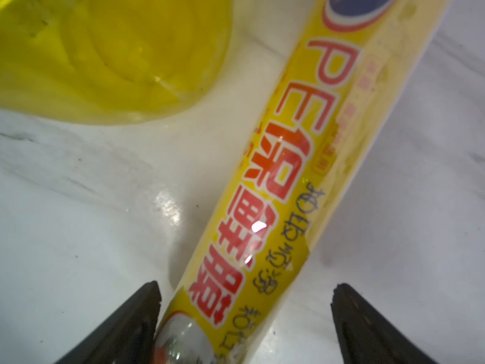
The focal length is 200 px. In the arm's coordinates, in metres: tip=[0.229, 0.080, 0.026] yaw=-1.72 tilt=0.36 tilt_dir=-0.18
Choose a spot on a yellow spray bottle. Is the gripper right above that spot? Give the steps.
Yellow spray bottle: at (89, 53)
Where the gripper would land: (250, 280)
Gap right in the image ~ -0.070 m
Gap up in the image ~ 0.103 m
Image right, in the arm's axes = (cos(yaw), sin(yaw)) = (cos(-1.72), sin(-1.72)) = (-0.149, -0.989)
Image up, in the arm's axes = (-sin(yaw), cos(yaw)) = (0.989, -0.149)
Move = gap right * image right + gap up * image up = -0.070 * (-0.149, -0.989) + 0.103 * (0.989, -0.149) = (0.112, 0.054) m
Target = tip + move = (0.229, 0.080) + (0.112, 0.054) = (0.341, 0.134) m
Distance to move = sqrt(0.112**2 + 0.054**2) = 0.124 m
Lined up (within 0.02 m)? 0.124 >= 0.02, so no
